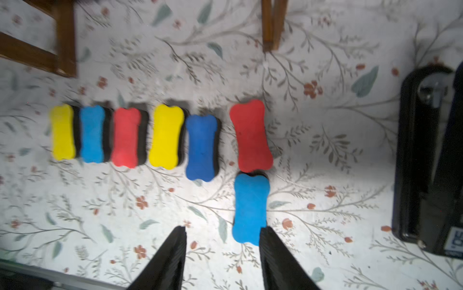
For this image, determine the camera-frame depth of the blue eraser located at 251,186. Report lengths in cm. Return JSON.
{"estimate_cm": 17.6}

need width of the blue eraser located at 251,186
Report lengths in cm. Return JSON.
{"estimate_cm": 3.3}

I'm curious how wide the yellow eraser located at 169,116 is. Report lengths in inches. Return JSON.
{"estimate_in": 1.3}

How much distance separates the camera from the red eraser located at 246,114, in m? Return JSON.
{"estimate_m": 0.174}

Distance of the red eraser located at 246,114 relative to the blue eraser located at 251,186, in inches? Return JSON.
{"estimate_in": 2.9}

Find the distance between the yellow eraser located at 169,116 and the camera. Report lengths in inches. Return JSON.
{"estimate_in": 7.6}

